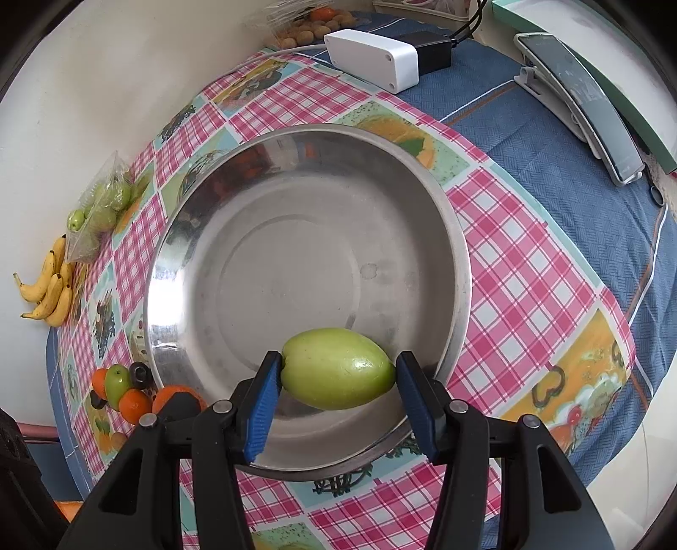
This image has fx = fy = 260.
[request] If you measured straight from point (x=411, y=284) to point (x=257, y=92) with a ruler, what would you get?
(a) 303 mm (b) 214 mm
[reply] a
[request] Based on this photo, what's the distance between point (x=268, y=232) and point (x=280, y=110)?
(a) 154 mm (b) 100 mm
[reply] a
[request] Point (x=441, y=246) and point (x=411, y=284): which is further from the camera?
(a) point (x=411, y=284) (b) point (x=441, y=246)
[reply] a
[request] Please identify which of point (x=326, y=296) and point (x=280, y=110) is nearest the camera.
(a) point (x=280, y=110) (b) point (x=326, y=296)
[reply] b
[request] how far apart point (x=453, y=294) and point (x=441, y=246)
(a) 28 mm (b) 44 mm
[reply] a
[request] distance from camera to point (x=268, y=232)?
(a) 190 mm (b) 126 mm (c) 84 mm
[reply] a
